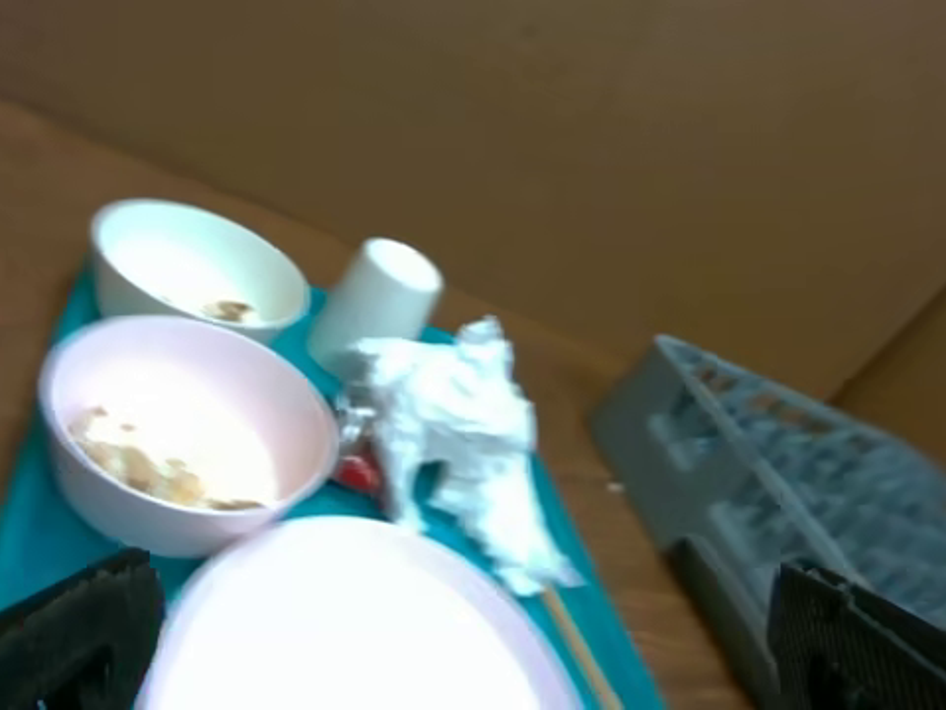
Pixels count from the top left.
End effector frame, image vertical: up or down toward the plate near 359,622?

It's down.

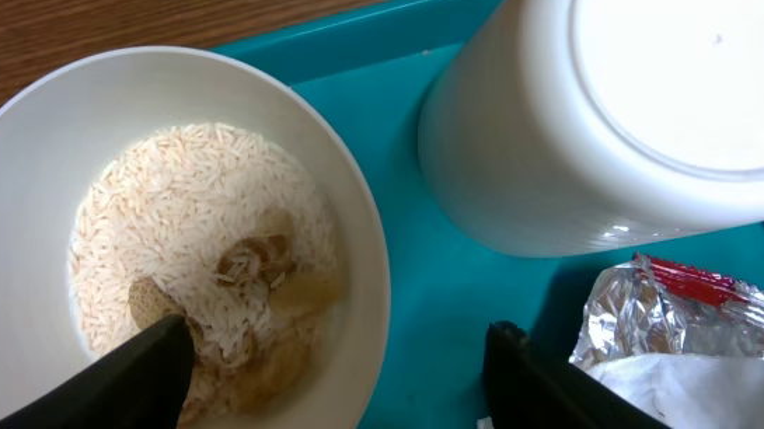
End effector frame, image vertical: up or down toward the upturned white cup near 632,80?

It's up.

